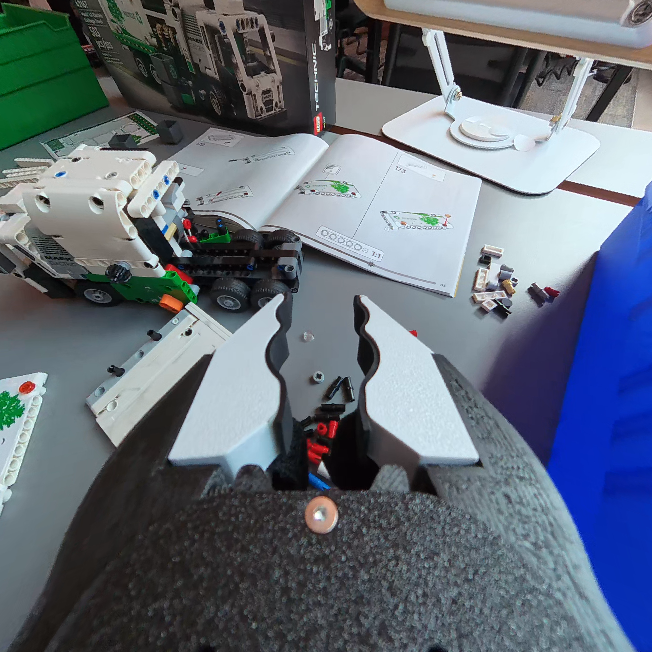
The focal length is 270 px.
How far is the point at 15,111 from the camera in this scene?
38.4cm

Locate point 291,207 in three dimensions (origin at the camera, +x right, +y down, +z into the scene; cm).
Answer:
(-3.3, -11.3, 26.2)

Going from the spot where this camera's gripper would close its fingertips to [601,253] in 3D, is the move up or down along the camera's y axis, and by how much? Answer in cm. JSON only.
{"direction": "up", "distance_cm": 4.5}

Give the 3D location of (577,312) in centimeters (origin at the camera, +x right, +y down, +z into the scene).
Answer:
(19.2, -1.1, 20.9)

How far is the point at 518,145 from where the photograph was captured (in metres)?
0.327

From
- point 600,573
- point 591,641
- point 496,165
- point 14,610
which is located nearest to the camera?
point 591,641

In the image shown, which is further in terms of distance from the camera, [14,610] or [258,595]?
[14,610]

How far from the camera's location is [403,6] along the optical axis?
9.71 inches

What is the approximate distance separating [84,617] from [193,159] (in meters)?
0.421

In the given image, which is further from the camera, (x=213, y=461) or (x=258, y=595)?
(x=213, y=461)

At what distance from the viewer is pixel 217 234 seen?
0.829 feet

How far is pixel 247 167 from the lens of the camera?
1.045 feet

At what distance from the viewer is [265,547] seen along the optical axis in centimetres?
4.5

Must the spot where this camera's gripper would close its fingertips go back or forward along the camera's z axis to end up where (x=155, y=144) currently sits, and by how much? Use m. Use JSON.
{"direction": "forward", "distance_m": 0.230}

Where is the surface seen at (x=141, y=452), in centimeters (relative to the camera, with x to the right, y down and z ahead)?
(-4.3, 3.0, 6.4)

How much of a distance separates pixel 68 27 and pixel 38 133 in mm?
151

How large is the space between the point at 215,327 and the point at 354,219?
6.35 inches

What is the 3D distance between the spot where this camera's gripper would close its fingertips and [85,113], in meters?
0.590

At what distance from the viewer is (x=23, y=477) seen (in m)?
0.165

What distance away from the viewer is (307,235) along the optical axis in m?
0.245

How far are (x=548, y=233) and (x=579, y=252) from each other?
0.030m

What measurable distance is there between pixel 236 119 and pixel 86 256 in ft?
1.055

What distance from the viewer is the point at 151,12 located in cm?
32.6

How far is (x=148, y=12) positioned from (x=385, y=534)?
545 millimetres

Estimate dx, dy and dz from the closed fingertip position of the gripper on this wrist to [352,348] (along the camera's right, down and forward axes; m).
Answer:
(0.020, 0.032, 0.049)

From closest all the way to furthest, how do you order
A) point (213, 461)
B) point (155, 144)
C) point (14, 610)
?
point (213, 461) → point (14, 610) → point (155, 144)
